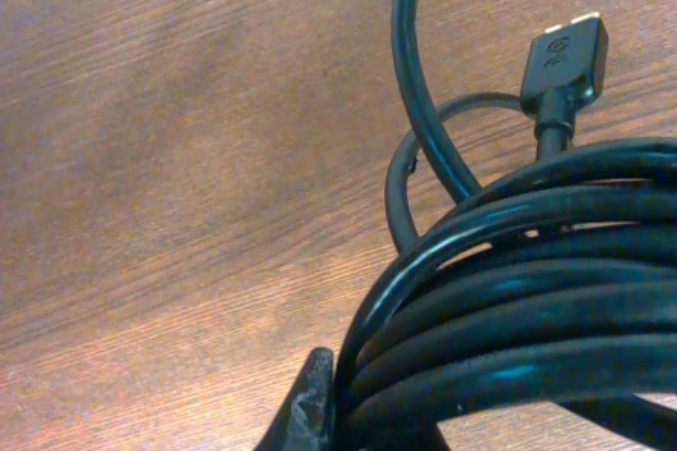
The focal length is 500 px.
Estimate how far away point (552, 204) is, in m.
0.076
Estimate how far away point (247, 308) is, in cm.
30.0
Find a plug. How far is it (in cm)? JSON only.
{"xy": [569, 49], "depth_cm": 9.7}
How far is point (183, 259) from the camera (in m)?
0.312
